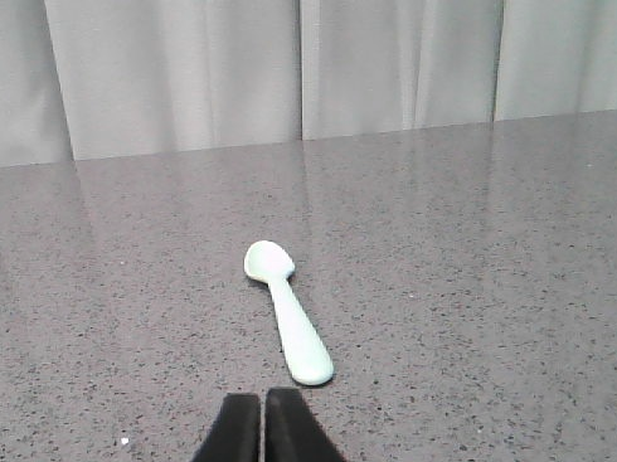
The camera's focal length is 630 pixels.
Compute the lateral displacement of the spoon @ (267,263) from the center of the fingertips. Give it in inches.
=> 0.5 inches right.
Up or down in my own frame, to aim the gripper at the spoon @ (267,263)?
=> Down.
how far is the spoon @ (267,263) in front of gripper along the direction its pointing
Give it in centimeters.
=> Roughly 28.6 centimeters.
